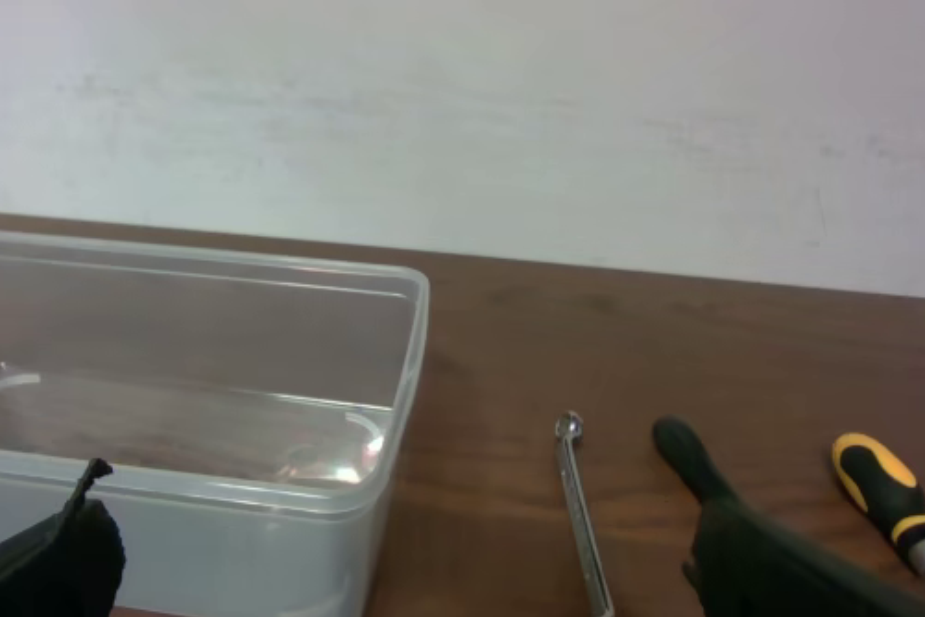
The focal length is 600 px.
The distance from the fingertips to the box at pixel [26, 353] is 39.5 centimetres.
The distance from the fingertips to the yellow-and-black screwdriver handle is 34.5 centimetres.
